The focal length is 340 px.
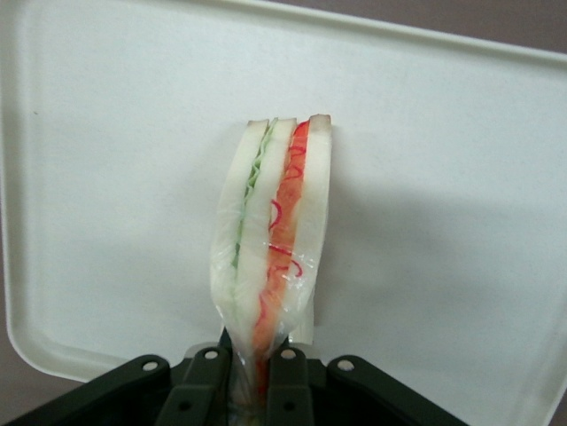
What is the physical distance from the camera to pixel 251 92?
19.9cm

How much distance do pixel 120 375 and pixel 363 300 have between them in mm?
158

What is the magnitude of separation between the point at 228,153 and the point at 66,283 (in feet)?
0.505

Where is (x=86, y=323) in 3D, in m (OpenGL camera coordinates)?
(-0.147, -0.078, -0.252)

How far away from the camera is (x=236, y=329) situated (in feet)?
0.405

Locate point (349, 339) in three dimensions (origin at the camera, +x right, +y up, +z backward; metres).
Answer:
(0.043, -0.083, -0.234)

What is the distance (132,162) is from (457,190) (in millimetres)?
200

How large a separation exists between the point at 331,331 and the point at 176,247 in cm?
11.9

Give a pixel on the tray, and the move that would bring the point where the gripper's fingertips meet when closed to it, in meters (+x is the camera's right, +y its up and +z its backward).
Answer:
[116, 177], offset (-0.097, 0.079, -0.057)

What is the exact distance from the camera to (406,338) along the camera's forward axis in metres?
0.230

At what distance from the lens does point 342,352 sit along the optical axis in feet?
0.779

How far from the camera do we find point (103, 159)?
0.218 meters

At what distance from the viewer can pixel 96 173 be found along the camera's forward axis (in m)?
0.221

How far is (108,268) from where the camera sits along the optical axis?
23.8cm

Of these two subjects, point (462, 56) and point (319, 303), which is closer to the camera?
point (462, 56)

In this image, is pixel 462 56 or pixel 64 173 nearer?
pixel 462 56

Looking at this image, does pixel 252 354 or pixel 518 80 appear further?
pixel 518 80

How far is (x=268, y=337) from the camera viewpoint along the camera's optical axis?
121 millimetres

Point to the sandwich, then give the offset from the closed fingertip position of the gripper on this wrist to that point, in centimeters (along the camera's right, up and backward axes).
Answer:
(276,222), offset (0.9, 5.1, 2.7)
